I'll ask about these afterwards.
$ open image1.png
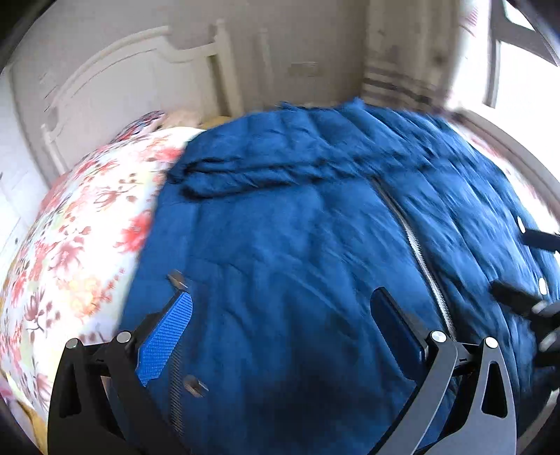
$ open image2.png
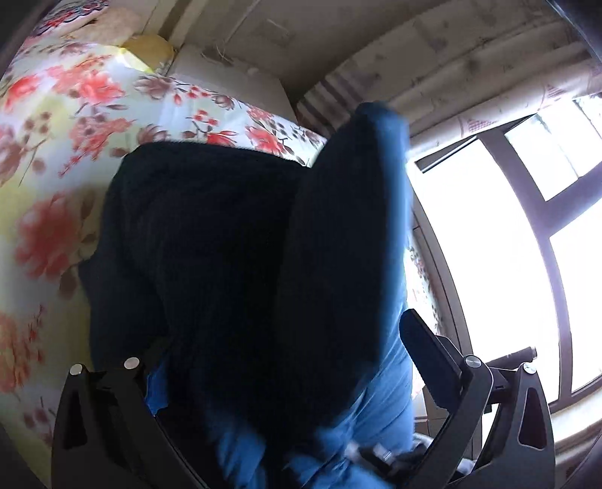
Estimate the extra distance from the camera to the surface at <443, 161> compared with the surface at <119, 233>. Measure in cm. 84.7 cm
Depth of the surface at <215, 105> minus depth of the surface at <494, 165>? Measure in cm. -45.4 cm
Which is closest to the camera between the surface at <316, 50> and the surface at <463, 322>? the surface at <463, 322>
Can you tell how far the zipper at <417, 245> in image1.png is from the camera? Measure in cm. 15.2 cm
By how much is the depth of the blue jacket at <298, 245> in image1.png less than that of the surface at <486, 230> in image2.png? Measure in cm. 65.0 cm
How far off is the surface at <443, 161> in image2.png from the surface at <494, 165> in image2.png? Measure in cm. 28.9 cm
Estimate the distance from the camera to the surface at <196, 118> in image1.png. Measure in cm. 92.6 cm
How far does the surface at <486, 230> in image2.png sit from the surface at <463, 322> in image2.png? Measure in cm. 54.5 cm
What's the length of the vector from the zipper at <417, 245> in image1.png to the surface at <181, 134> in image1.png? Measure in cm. 50.2 cm
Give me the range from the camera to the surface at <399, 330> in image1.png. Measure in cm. 7.6 cm
